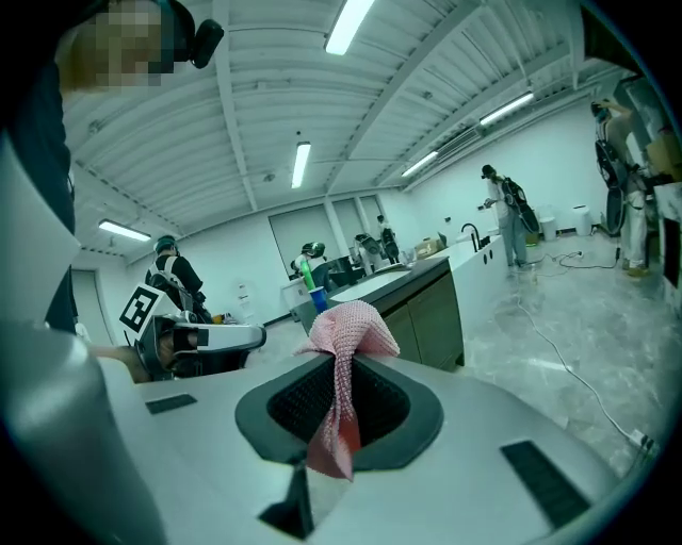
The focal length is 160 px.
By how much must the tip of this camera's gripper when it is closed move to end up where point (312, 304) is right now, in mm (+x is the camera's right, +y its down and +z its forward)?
(-148, 118, 717)

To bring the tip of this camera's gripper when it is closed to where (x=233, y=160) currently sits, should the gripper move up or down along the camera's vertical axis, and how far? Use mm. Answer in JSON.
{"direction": "up", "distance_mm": 1742}

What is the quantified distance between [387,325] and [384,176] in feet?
15.624

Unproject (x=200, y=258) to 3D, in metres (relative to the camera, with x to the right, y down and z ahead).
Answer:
(-3.220, -0.321, 2.969)

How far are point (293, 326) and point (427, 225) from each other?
16.083ft

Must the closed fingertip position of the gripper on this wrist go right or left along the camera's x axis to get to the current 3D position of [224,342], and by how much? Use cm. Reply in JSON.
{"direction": "left", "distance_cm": 12.4}

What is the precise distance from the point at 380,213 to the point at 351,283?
4282 millimetres

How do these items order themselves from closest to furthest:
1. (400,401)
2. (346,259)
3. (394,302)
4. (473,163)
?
1. (400,401)
2. (394,302)
3. (346,259)
4. (473,163)

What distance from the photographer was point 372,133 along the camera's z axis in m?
2.378

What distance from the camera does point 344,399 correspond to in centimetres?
9.1

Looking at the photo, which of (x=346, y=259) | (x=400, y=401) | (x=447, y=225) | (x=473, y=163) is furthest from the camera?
(x=447, y=225)

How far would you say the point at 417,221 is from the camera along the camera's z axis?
4.881 meters

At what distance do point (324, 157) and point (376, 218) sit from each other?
99.68 inches

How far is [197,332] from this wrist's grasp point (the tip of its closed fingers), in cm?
15.3

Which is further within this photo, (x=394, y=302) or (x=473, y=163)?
(x=473, y=163)

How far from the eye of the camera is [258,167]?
2.293 metres

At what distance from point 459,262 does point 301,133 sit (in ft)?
8.744

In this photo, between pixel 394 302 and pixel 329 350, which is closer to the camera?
pixel 329 350

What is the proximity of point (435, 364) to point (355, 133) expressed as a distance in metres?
3.268

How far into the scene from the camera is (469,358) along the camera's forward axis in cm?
88.8

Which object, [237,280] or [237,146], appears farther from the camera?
[237,280]

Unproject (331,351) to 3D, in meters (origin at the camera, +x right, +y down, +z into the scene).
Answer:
(-0.007, 0.051, 0.096)

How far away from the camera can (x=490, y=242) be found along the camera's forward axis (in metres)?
1.435

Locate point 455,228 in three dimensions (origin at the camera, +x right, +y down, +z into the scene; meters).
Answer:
(3.304, -1.288, 4.076)

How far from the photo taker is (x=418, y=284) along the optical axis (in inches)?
26.37

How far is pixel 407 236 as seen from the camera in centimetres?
473.1

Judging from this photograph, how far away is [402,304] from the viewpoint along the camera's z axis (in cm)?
63.2
